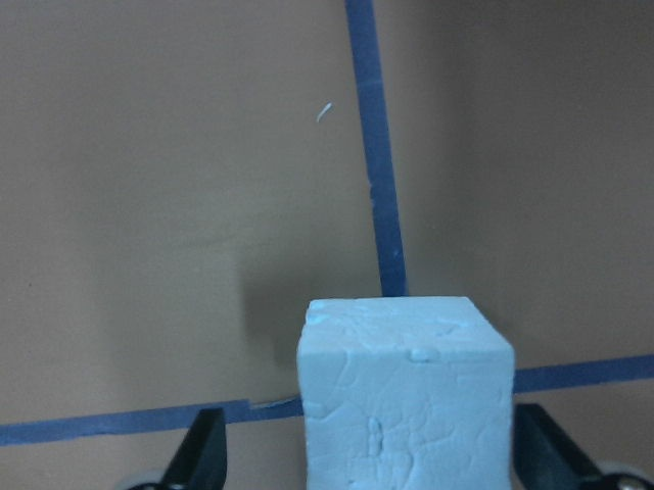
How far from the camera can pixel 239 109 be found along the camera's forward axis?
17.5cm

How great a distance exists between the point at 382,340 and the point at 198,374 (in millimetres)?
93

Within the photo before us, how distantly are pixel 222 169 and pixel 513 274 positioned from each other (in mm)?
117

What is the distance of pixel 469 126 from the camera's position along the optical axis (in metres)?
0.172

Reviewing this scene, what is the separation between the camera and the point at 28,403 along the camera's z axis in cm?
19.7

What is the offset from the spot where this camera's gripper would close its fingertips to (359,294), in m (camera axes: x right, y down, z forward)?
(-0.001, -0.039, 0.023)

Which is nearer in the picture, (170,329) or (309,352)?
(309,352)

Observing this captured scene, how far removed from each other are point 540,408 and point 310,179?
0.108 meters

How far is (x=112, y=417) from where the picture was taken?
196 millimetres

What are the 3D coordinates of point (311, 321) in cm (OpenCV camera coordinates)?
(-0.6, 2.4, 15.3)

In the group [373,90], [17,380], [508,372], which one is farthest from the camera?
[17,380]

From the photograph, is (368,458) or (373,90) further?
(373,90)

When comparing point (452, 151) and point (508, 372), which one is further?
point (452, 151)

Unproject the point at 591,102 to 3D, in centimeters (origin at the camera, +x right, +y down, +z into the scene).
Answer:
(9.3, -5.2, 16.9)

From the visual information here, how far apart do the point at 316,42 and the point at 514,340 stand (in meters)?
0.134

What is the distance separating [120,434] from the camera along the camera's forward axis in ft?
0.647

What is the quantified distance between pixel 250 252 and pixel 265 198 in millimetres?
22

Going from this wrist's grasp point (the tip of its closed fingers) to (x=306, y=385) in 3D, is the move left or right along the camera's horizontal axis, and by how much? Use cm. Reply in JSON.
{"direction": "left", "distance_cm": 1.9}

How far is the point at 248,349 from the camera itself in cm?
18.9

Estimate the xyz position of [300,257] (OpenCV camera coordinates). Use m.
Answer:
(-0.011, 0.004, 0.183)

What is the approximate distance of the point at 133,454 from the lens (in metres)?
0.199

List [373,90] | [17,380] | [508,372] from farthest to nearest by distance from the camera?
[17,380]
[373,90]
[508,372]

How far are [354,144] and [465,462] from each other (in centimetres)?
11.1

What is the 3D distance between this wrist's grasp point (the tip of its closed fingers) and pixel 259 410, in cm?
5.4

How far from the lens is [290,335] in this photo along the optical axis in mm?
188

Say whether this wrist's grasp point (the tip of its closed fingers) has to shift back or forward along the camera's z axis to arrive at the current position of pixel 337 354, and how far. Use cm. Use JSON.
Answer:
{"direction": "back", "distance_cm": 3.2}

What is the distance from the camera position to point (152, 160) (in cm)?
18.0
